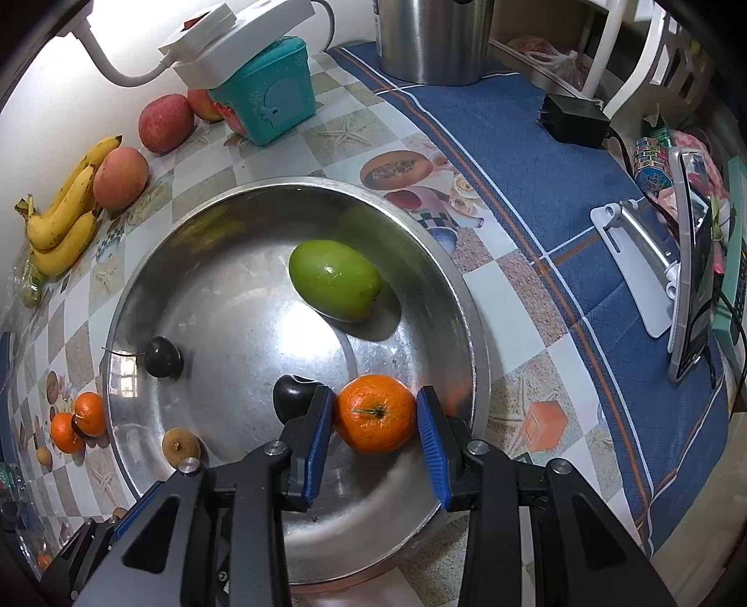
The estimated width of the green fruit at column 330, row 275 is 1.4 inches.
Between the teal box and the green fruit at column 330, row 275, the one more in the foreground is the green fruit.
From the viewpoint of this photo, the dark cherry at column 292, row 392 is 5.1 inches away.
